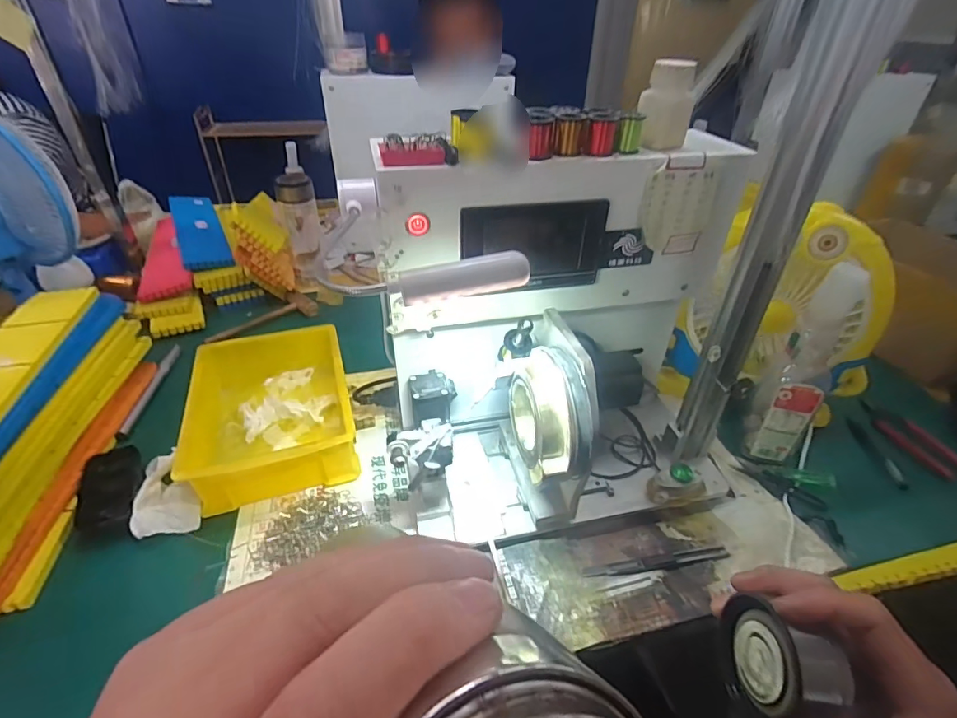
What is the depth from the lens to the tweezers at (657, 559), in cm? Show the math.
Edge pixels: (584, 573), (728, 552)
Actual size across the line of sight ≈ 14.5 cm
Size in the image = √((728 − 584)² + (573 − 552)²) = 146 px
Focal length ≈ 470 px
Depth = focal length × actual size / size in the image = 470 × 14.5 / 146 = 46.7 cm
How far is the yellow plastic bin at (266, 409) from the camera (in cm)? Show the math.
Edge pixels: (171, 469), (355, 432)
Actual size across the line of sight ≈ 23.2 cm
Size in the image = √((355 − 171)² + (469 − 432)²) = 188 px
Depth = focal length × actual size / size in the image = 470 × 23.2 / 188 = 58.0 cm
